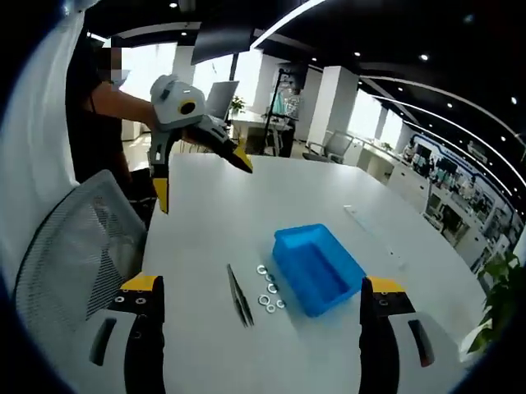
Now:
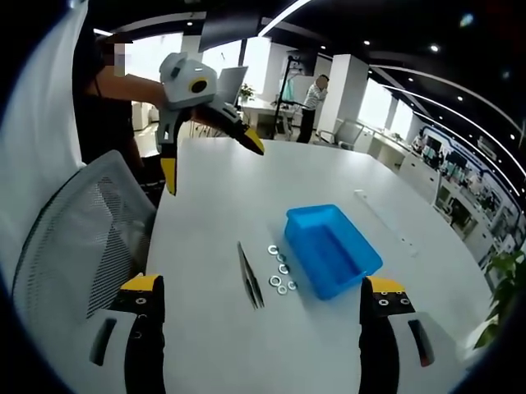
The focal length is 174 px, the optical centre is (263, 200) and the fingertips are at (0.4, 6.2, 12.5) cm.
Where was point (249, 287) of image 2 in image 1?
[239, 307]
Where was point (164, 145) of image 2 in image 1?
[156, 166]
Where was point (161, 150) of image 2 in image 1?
[153, 170]
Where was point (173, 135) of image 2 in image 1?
[165, 156]
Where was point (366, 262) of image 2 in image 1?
[353, 279]
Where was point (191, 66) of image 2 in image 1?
[180, 88]
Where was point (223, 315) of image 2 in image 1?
[215, 333]
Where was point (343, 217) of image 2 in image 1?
[331, 236]
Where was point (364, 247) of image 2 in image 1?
[351, 265]
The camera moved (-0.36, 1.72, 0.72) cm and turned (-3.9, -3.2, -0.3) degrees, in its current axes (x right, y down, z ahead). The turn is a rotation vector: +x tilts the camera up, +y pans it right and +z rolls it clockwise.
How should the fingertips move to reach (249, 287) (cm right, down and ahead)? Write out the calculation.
Match in image 1: (239, 307)
Lens distortion: too large to triangulate
Depth by eye ≈ 22.9 cm
Right of the camera ≈ -2.0 cm
Down from the camera ≈ 12.7 cm
Offset = (right, down, depth) - fingertips = (-2.0, 12.7, 22.9) - (0.4, 6.2, 12.5) = (-2.4, 6.5, 10.4) cm
Between the fingers? no
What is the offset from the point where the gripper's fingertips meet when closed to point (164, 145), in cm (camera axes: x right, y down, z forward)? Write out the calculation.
Match in image 1: (156, 166)
Lens distortion: too large to triangulate
Depth by eye ≈ 19.3 cm
Right of the camera ≈ -13.0 cm
Down from the camera ≈ -7.2 cm
Offset = (right, down, depth) - fingertips = (-13.0, -7.2, 19.3) - (0.4, 6.2, 12.5) = (-13.4, -13.4, 6.8) cm
Between the fingers? no
